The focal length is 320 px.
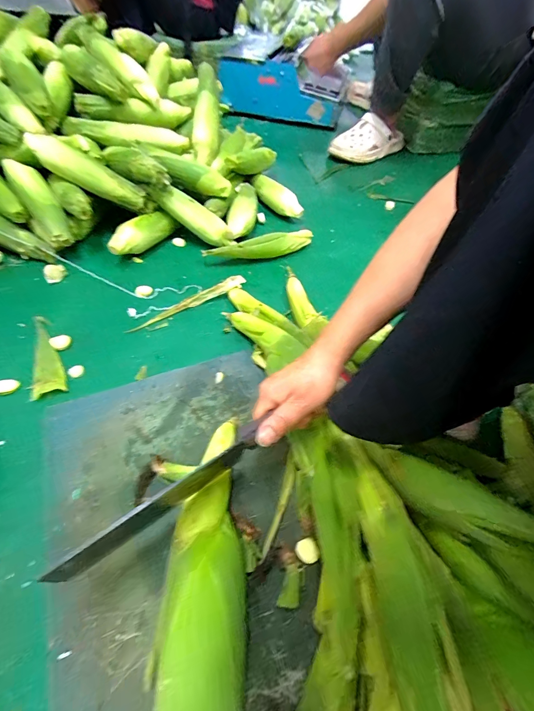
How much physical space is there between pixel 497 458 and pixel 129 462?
486 millimetres

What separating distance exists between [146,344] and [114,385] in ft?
0.302

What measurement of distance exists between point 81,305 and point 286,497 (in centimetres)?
49.3

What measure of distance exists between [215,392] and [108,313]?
266 millimetres

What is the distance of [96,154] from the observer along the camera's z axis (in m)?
0.674

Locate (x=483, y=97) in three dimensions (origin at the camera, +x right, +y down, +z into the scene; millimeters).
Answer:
(664, -792, 984)

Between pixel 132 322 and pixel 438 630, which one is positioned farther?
pixel 132 322

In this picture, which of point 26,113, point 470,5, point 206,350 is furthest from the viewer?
point 470,5

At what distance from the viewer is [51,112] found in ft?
2.033

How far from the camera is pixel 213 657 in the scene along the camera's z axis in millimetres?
242

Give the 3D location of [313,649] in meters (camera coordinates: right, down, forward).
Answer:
(0.044, 0.282, 0.308)

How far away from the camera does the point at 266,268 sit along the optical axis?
68.6cm

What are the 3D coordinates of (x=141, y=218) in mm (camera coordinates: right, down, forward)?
(-261, -285, 667)

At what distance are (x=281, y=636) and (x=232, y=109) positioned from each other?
58.87 inches

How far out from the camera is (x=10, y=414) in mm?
451

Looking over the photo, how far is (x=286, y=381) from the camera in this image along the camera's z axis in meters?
0.329

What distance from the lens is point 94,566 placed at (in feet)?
1.113

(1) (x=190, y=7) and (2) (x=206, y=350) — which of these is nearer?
(2) (x=206, y=350)

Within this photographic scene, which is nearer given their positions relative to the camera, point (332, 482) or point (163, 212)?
point (332, 482)

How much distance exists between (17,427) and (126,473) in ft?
0.591

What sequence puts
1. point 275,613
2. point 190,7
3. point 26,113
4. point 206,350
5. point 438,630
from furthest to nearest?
1. point 190,7
2. point 26,113
3. point 206,350
4. point 275,613
5. point 438,630

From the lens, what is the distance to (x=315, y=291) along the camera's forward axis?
64.2cm

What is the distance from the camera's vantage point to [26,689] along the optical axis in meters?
0.289
